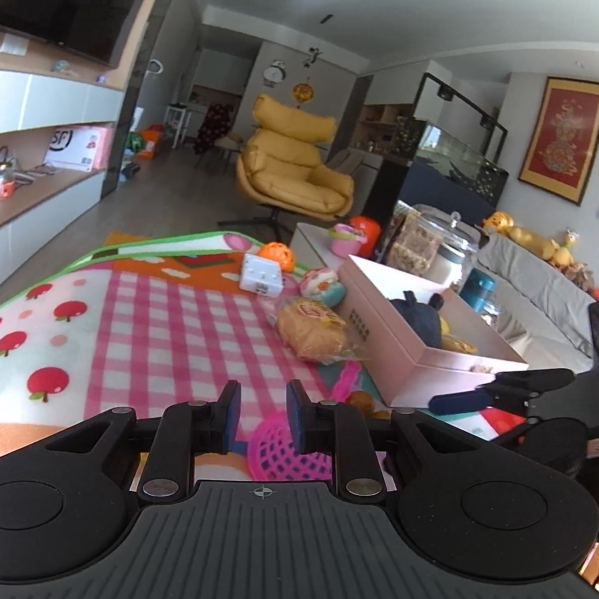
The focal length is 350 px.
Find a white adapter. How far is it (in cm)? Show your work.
Location: (261, 277)
Opposite edges: (240, 269), (283, 283)
Size in pixels = sqrt((283 - 240)**2 + (283 - 269)**2) = 45 px
Physical size ~ 5.2 cm
Distance from the camera = focal length * physical size / size in pixels = 350 * 5.2 / 45 = 40.4 cm
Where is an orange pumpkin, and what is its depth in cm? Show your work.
Location: (277, 254)
Opposite edges: (263, 244), (295, 265)
Size in pixels = sqrt((295 - 263)**2 + (265 - 244)**2) = 38 px
Physical size ~ 5.4 cm
Distance from the camera = focal length * physical size / size in pixels = 350 * 5.4 / 38 = 49.7 cm
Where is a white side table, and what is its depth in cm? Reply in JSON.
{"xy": [316, 240], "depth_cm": 119.3}
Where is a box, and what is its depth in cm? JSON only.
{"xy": [413, 341], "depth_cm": 27.6}
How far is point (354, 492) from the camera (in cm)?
5.8
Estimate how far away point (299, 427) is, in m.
0.096
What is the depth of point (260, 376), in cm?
27.4
